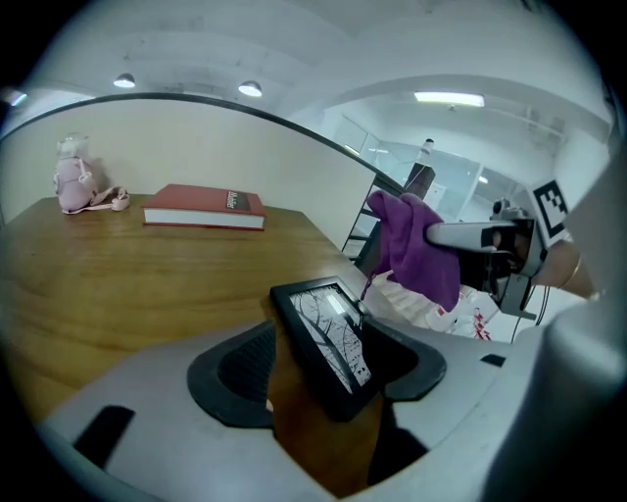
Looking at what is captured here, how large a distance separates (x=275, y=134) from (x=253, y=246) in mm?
331

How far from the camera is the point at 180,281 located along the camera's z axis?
0.138 metres

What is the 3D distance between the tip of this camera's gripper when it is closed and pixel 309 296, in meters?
0.079

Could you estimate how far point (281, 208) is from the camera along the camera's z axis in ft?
1.603

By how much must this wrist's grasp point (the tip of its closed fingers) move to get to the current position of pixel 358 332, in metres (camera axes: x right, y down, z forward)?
(0.042, 0.048, 0.050)

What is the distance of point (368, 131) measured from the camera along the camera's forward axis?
10.223ft

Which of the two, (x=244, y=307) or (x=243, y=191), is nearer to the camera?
(x=244, y=307)

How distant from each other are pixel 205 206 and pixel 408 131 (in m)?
4.348

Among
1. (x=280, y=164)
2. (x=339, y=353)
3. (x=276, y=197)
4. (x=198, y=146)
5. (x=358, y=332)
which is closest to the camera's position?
(x=339, y=353)

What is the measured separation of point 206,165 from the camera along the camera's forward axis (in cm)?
30.6

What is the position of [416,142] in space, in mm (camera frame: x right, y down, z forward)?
(2258, -2395, 2510)

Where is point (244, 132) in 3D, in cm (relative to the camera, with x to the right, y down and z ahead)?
(-19.0, -30.7, 30.8)

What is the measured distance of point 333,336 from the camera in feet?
0.481

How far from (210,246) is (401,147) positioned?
13.988ft

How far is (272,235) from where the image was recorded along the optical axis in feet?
1.025

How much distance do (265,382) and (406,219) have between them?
0.211m

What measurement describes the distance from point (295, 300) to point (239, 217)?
0.209 m

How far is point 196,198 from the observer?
25.8 centimetres

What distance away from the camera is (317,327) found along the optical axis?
0.151 metres

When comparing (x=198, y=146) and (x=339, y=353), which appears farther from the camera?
(x=198, y=146)

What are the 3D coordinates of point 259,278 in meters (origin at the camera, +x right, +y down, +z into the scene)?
(-0.080, 0.042, 0.195)

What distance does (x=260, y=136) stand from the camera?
1.090 ft

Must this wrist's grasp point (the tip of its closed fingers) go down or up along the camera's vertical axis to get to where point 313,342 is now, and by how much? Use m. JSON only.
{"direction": "down", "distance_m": 0.040}

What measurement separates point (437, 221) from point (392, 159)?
13.365 ft

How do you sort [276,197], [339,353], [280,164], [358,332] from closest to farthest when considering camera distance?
[339,353], [358,332], [280,164], [276,197]

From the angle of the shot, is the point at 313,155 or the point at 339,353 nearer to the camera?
the point at 339,353

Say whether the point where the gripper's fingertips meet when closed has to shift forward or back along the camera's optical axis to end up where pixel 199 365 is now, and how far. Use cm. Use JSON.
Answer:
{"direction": "back", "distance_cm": 7.3}
